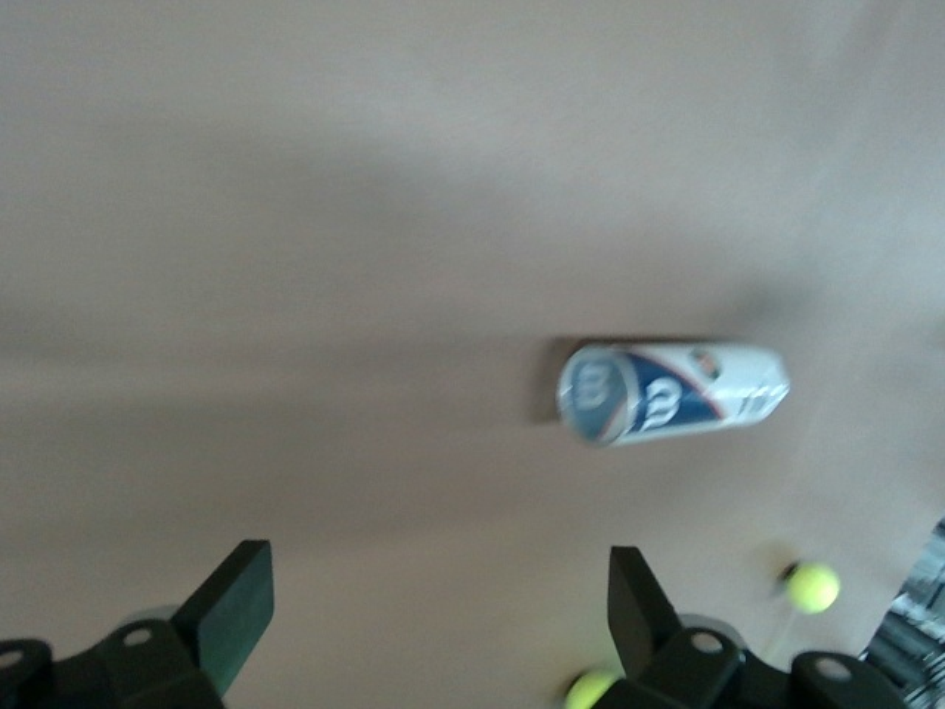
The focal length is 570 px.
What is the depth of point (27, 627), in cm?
30.4
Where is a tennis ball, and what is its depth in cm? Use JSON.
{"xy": [812, 584], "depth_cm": 84.4}
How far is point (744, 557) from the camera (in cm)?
76.9
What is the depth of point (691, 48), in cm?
39.2
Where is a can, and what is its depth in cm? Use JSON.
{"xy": [625, 395], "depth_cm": 40.1}
